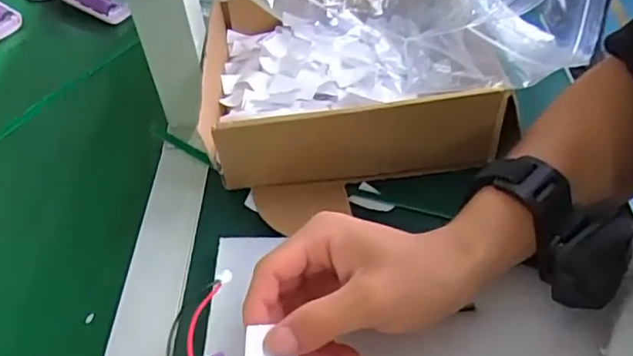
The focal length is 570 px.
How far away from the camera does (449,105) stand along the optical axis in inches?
14.80

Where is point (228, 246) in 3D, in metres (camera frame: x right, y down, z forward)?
(-0.057, 0.044, 0.379)

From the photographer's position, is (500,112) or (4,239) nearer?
(500,112)

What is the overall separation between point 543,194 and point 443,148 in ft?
0.286

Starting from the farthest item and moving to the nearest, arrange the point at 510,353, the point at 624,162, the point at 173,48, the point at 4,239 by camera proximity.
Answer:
the point at 4,239, the point at 173,48, the point at 624,162, the point at 510,353

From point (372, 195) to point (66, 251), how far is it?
43.5 centimetres

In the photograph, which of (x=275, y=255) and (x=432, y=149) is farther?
(x=432, y=149)

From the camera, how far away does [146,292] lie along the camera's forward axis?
374mm

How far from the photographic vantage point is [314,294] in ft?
1.050

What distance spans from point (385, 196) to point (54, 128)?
1.241ft

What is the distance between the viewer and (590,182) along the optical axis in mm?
369

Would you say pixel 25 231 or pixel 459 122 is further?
pixel 25 231

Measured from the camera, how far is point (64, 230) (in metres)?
0.669

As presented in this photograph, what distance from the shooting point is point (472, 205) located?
34.2 centimetres

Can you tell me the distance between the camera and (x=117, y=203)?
654mm

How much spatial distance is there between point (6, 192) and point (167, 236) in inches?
13.51

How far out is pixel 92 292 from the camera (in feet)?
2.297

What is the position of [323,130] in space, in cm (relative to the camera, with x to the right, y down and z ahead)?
(0.4, -3.2, 38.0)

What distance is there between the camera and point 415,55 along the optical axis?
42.4 cm

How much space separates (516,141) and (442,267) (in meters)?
0.151

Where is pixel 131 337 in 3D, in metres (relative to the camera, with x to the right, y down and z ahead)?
(-0.112, 0.096, 0.353)

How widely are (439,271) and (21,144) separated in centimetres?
50.2

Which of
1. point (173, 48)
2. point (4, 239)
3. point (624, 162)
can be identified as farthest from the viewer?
point (4, 239)
